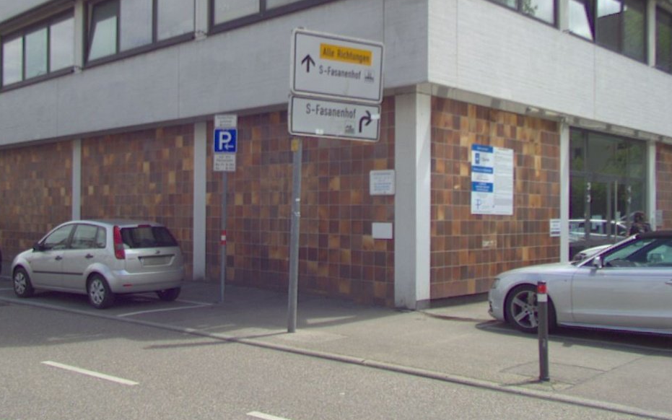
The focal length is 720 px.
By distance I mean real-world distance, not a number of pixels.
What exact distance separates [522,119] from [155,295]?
25.0ft

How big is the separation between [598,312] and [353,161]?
474 cm

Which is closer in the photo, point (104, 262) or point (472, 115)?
point (104, 262)

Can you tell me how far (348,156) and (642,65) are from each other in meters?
8.60

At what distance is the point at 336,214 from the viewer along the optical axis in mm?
12701

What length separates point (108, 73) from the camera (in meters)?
16.4

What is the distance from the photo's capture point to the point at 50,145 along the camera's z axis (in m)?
19.4

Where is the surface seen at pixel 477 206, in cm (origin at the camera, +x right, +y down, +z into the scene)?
(243, -5, 1302)

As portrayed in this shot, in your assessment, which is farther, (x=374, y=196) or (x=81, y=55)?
(x=81, y=55)

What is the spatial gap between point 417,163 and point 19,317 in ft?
22.1

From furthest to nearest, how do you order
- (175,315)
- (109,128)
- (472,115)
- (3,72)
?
(3,72) → (109,128) → (472,115) → (175,315)

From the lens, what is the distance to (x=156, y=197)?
16238 mm

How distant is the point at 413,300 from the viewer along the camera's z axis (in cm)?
1167

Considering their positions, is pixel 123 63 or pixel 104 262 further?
pixel 123 63

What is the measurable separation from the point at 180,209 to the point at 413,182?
5.98 meters

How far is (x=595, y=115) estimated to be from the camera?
608 inches

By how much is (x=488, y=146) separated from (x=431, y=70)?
301 cm

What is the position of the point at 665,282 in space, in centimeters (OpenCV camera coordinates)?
(370, 80, 880)

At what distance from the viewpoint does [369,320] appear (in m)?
10.9

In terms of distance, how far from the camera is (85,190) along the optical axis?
18.2 metres

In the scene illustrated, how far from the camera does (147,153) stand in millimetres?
16362

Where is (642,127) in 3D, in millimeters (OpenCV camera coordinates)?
(6880, -1835, 17445)

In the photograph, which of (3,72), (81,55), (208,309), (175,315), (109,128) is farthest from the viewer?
(3,72)
